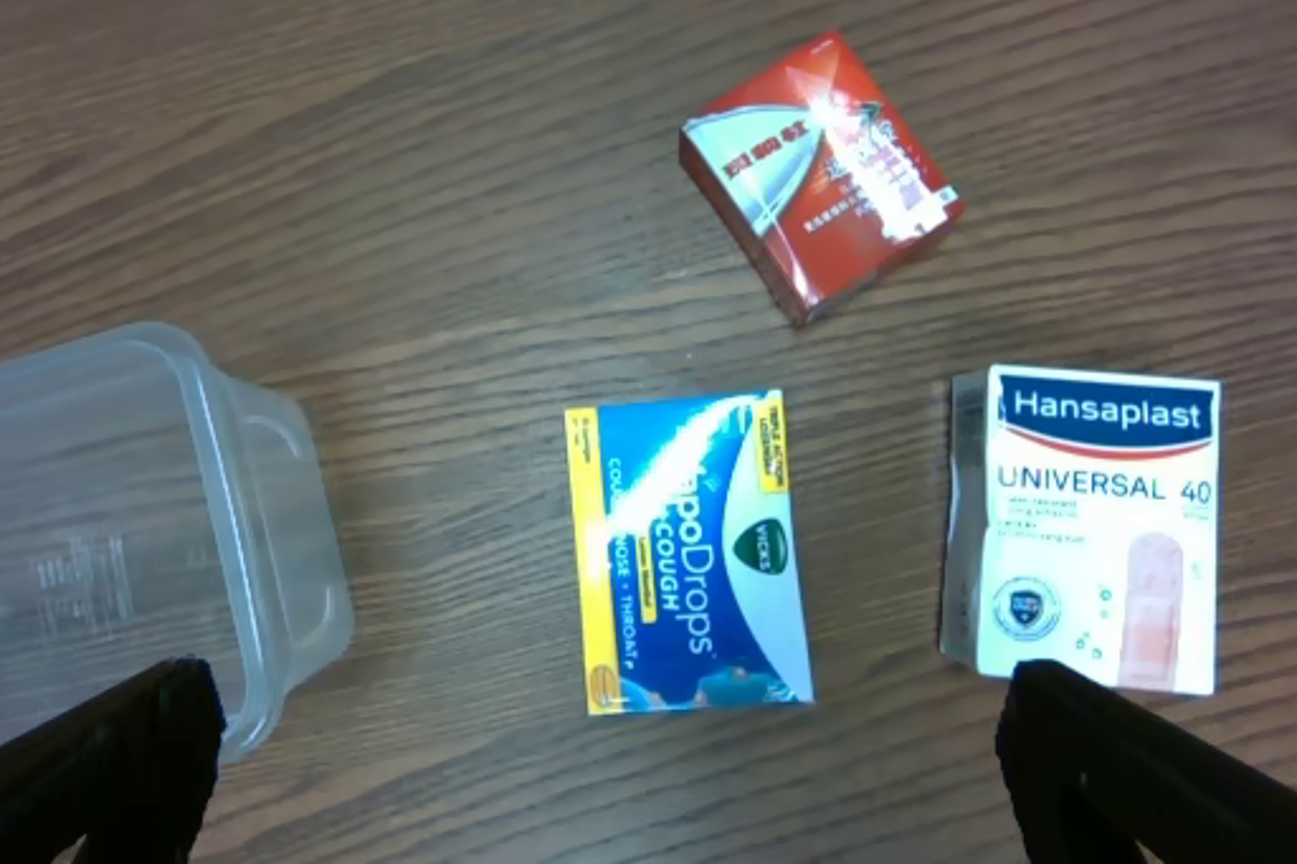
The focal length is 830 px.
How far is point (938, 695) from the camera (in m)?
0.314
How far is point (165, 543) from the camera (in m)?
0.344
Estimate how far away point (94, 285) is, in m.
0.359
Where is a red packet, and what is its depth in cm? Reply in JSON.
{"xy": [822, 173], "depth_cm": 30.8}
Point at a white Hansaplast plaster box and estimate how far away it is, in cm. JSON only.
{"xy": [1080, 530], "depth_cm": 27.7}
